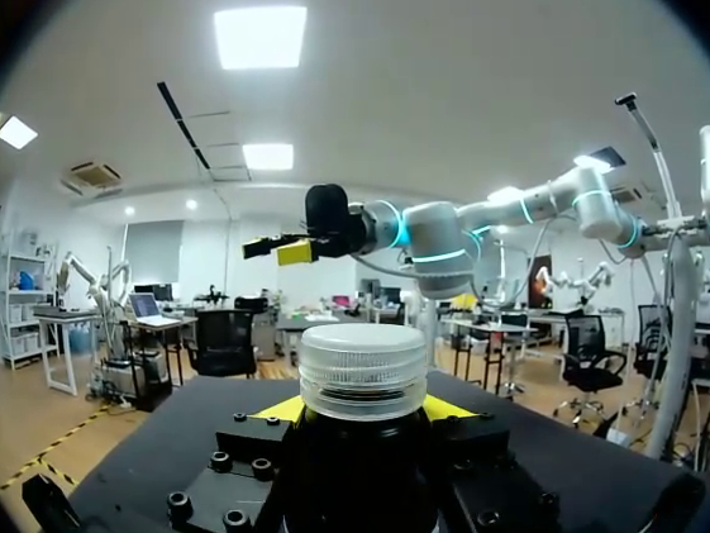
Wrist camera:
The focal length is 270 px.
<question>Pixel (206, 239) — depth?</question>
<answer>4.17 m.</answer>
<question>Depth reading at pixel (336, 193)?</question>
<answer>0.38 m.</answer>
<question>Tell me whether pixel (484, 152) is closer to the camera than pixel (180, 209).</question>
<answer>Yes.</answer>
<question>Pixel (211, 186) or pixel (167, 456), which one's closer?</question>
<answer>Pixel (167, 456).</answer>
<question>distance camera pixel (486, 99)</question>
<answer>1.65 m.</answer>
